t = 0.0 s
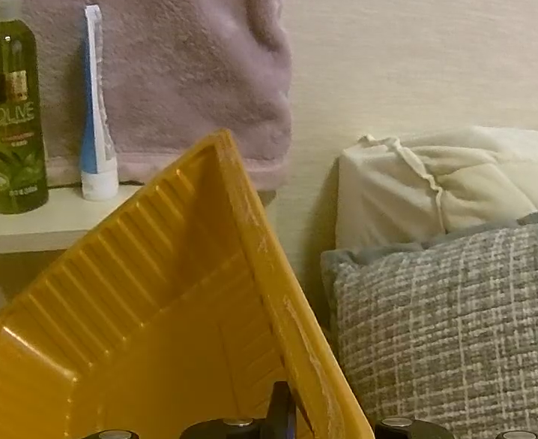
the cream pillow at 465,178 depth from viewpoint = 37cm
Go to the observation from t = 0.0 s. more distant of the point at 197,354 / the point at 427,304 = the point at 427,304
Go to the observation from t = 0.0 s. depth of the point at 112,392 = 28cm
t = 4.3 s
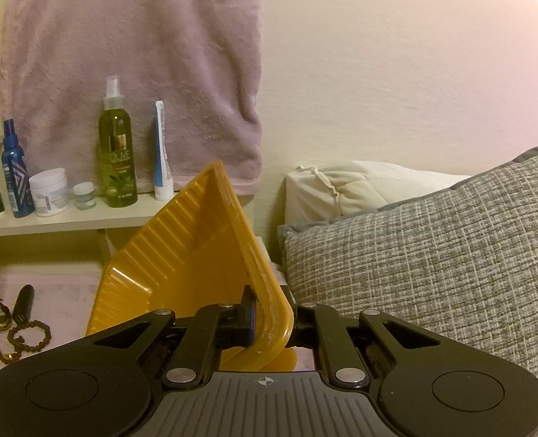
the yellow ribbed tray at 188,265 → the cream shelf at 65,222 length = 19cm
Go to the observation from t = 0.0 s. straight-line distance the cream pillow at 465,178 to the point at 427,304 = 11cm
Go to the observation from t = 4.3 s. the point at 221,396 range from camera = 5cm
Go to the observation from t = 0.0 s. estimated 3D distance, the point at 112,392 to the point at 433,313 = 18cm
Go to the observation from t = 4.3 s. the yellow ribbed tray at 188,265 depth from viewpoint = 29cm
